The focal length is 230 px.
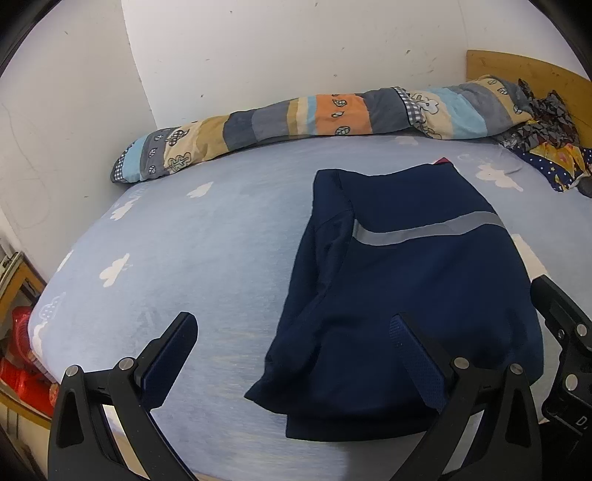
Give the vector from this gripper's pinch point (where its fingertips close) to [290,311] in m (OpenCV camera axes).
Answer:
(-0.004, 0.021, 0.058)

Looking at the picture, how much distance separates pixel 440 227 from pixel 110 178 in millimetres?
1203

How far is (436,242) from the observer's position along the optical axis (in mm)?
202

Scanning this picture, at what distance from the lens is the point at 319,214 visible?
0.254 m

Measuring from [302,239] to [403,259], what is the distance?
0.109m

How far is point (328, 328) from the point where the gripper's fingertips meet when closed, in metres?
0.053

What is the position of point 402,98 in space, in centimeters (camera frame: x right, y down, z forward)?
(32.6, -45.0, 52.3)

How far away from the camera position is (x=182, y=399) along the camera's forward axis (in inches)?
6.73

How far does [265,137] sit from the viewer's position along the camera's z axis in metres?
0.673

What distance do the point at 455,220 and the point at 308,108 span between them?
598 millimetres

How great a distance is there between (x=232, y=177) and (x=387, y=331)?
52.2 centimetres

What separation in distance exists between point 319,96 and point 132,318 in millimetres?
809

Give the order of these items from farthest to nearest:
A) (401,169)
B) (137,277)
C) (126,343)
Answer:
1. (401,169)
2. (137,277)
3. (126,343)

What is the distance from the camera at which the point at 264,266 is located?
0.948 ft

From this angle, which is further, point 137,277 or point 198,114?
point 198,114

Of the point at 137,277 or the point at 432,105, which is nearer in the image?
the point at 137,277

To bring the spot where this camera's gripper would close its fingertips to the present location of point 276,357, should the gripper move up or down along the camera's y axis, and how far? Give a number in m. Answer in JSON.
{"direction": "down", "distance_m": 0.047}

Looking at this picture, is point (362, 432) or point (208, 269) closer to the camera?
point (362, 432)

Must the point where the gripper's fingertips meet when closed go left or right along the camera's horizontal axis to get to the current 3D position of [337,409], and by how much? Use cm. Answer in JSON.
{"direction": "right", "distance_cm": 3.0}

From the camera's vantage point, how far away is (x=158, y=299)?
11.01 inches

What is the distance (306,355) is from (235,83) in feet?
4.229

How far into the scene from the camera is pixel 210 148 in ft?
2.323

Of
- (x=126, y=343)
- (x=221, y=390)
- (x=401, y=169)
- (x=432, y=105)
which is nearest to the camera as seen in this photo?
(x=221, y=390)

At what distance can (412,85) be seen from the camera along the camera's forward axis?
0.891 metres

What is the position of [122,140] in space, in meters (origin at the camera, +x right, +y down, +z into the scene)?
(-0.889, -0.550, 0.817)

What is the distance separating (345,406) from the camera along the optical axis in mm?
127

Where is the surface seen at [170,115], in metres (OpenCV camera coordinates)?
(-0.749, -0.794, 1.048)
